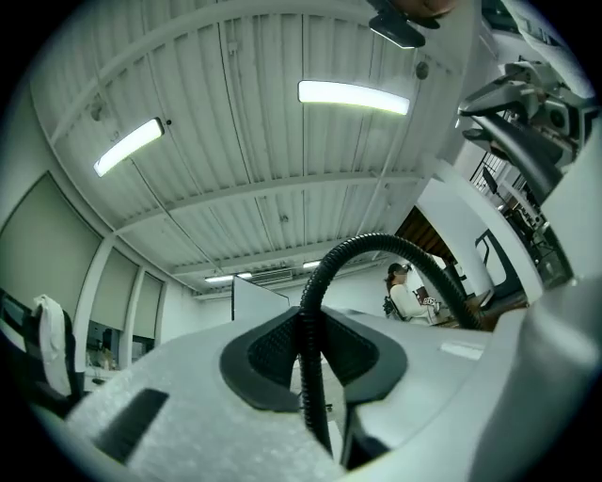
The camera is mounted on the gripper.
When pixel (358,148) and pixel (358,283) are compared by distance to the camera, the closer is pixel (358,148).
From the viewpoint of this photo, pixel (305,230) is 2.8 m away.
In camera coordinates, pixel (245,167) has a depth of 1.6 m.
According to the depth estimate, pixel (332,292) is 4.1 m from the camera.
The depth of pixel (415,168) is 2.1 m.
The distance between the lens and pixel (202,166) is 1.4 m.
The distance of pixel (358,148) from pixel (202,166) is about 2.0 m.
